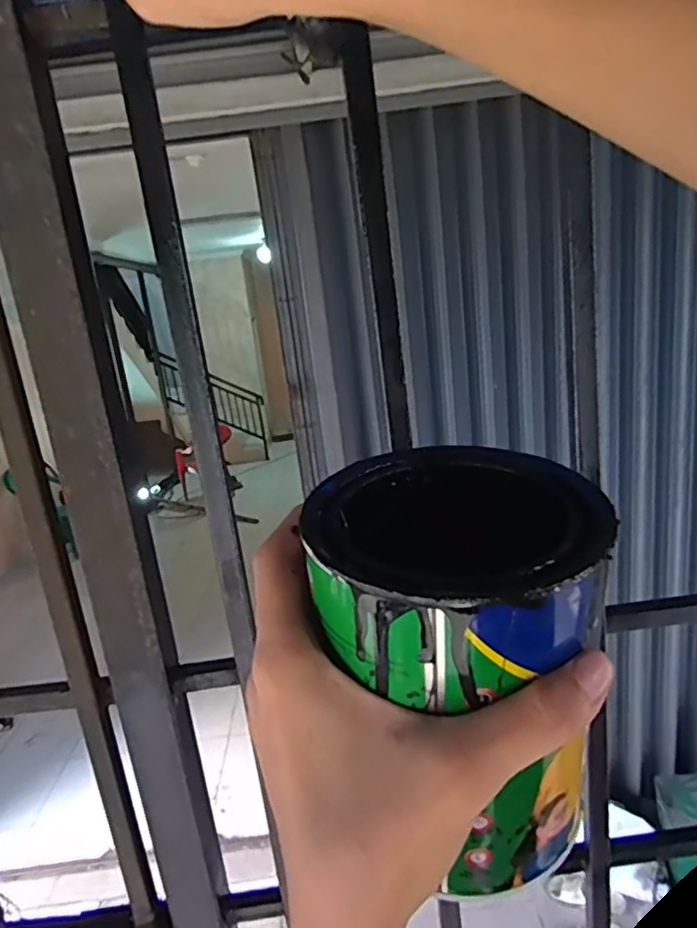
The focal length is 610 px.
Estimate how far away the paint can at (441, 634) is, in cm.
21.3
